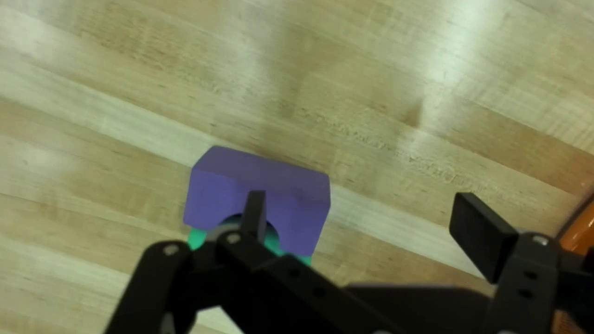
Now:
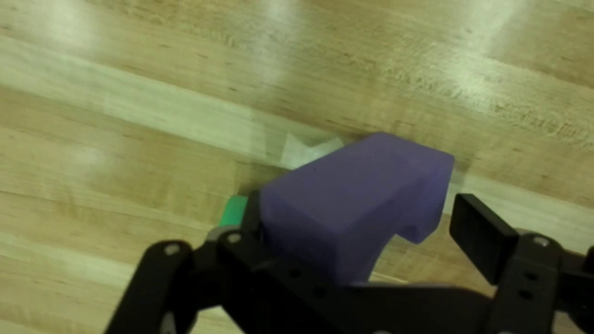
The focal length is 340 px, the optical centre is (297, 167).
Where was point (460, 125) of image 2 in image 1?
[383, 169]
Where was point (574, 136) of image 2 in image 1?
[463, 184]
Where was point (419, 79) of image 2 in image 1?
[356, 132]
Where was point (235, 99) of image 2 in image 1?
[214, 132]
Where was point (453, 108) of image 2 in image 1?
[379, 156]
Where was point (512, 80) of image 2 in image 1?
[420, 141]
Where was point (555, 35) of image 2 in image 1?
[448, 114]
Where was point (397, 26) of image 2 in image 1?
[341, 94]
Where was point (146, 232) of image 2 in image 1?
[119, 236]
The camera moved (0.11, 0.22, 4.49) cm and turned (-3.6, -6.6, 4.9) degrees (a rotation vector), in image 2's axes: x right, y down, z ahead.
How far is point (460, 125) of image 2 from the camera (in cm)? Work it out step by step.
Same point in image 1: (383, 169)
Lens distortion: small
Corrected for the turn = (383, 169) rotated by (3.6, 6.6, -4.9) degrees = (425, 138)
Disparity in x = 425 - 460 = -35 px
Pixels from centre = 425 - 297 = 128 px
Depth = (focal length · move right - pixels from centre · move ahead) / disparity = (340 · 0.11 - 128 · 4.49) / (-35) = (37.4 - 574.72) / (-35) = -537.32 / (-35) = 15.4 cm
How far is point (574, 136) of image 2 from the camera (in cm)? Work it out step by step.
Same point in image 1: (463, 184)
Lens distortion: small
Corrected for the turn = (463, 184) rotated by (3.6, 6.6, -4.9) degrees = (515, 146)
Disparity in x = 515 - 574 = -59 px
Pixels from centre = 515 - 297 = 218 px
Depth = (focal length · move right - pixels from centre · move ahead) / disparity = (340 · 0.11 - 218 · 4.49) / (-59) = (37.4 - 978.82) / (-59) = -941.42 / (-59) = 16.0 cm
